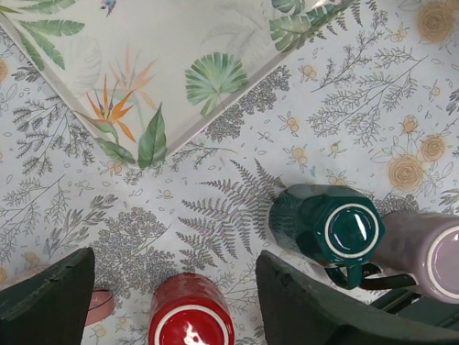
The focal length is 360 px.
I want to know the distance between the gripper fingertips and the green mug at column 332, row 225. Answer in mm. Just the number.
201
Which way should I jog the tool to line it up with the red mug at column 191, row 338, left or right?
right
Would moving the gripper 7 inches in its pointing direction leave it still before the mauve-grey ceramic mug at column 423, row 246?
nope
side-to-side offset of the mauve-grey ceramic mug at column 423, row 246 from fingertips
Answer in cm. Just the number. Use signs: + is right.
23.3
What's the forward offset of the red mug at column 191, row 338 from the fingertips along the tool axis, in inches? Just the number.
1.7
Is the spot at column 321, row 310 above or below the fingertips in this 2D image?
below
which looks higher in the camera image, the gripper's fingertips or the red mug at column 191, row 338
the gripper's fingertips
